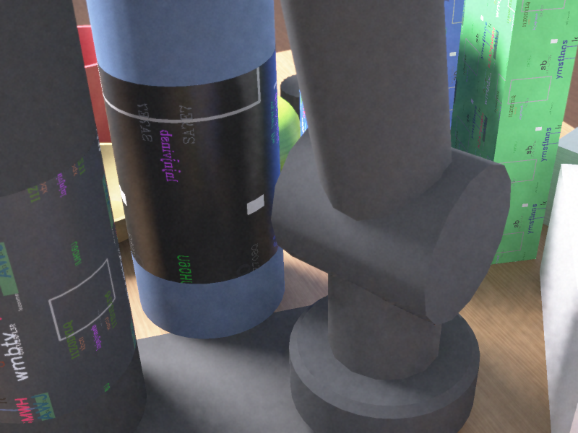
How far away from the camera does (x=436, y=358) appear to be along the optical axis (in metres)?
0.371

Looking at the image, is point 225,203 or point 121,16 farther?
point 225,203

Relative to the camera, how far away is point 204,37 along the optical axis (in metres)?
0.338

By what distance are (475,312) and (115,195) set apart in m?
0.262

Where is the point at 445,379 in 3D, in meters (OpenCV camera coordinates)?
(0.073, 0.076, 0.360)

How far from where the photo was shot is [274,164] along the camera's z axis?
1.329 feet

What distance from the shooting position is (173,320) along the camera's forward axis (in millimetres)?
433

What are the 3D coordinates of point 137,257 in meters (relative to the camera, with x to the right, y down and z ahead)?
(-0.083, 0.022, 0.426)

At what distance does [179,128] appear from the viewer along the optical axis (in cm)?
36.1

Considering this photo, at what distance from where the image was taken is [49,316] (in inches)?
12.28

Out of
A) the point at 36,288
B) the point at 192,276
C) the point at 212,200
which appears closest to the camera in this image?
the point at 36,288

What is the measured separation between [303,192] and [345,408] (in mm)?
103

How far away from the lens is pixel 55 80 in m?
0.274

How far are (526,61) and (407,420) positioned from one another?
0.645 ft

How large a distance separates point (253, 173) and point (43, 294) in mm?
126

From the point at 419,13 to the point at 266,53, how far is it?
133 millimetres

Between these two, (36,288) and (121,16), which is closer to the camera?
(36,288)

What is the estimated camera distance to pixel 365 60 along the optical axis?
0.250 metres

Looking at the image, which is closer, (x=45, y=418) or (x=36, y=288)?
(x=36, y=288)

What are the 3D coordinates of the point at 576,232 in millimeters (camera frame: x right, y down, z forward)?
(141, 8, 378)

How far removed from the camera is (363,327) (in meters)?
0.346

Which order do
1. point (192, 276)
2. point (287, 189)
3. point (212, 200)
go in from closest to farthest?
point (287, 189) → point (212, 200) → point (192, 276)

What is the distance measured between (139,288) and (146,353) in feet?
0.129
